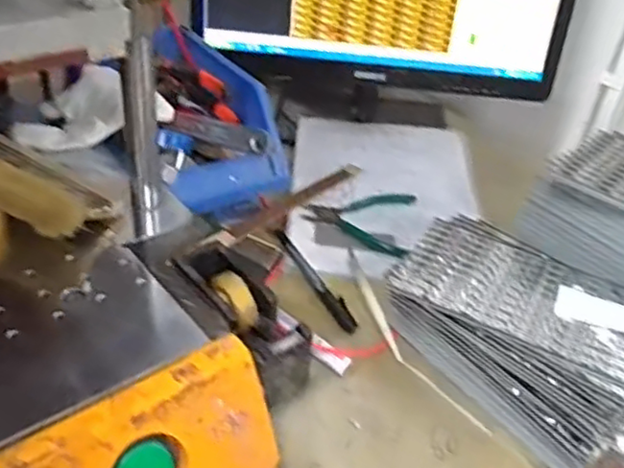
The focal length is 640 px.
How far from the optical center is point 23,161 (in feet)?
1.608

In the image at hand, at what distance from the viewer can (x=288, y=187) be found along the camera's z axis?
71.5 centimetres

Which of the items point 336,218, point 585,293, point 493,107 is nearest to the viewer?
point 585,293

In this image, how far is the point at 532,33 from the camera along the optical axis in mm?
745

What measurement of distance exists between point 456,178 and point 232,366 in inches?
17.88

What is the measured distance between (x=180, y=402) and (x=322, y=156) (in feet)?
1.466

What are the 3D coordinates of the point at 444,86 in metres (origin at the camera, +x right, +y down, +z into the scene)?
(0.166, -0.184, 0.797)

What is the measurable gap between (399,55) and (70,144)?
15.70 inches

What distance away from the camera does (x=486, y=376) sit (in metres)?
0.498

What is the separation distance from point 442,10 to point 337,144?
19.9cm

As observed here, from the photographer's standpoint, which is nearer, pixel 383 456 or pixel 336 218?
pixel 383 456

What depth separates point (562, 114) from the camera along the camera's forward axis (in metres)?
0.862

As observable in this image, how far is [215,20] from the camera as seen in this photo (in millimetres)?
783

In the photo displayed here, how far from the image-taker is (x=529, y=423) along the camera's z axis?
0.474 m

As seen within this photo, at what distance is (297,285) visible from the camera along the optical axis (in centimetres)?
58.5

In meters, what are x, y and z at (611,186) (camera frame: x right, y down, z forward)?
(0.253, -0.040, 0.539)

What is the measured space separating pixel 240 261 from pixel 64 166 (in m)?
0.190

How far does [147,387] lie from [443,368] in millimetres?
247

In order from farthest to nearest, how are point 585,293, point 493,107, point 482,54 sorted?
1. point 493,107
2. point 482,54
3. point 585,293

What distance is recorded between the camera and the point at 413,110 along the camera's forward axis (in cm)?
91.1

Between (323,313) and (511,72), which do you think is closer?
(323,313)

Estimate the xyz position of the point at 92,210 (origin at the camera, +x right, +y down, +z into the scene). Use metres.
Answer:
(-0.168, -0.018, 0.488)

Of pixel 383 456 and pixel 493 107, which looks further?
pixel 493 107
